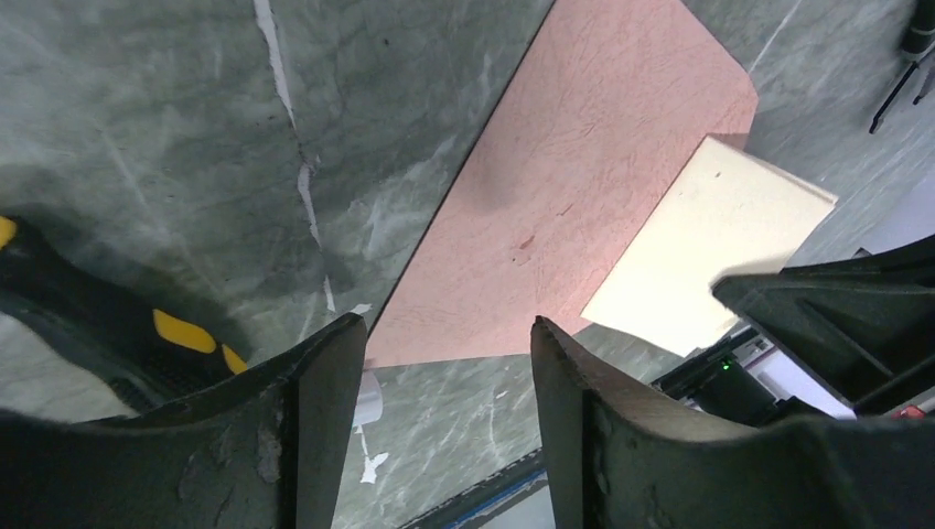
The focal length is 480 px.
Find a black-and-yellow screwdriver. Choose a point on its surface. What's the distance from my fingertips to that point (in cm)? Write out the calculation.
Where the fingertips would meet: at (446, 323), depth ≈ 14.9 cm
Black-and-yellow screwdriver: at (147, 352), depth ≈ 11.0 cm
Forward = object depth - fingertip depth = 11.0 - 14.9 = -3.9 cm
Right of the fingertips ≈ -6.9 cm
Down from the fingertips ≈ 0.2 cm
Straight-line distance = √(forward² + right² + down²) = √((-3.9)² + (-6.9)² + 0.2²) = 7.9 cm
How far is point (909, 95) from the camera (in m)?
0.31
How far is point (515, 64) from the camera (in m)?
0.13
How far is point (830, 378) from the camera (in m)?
0.23
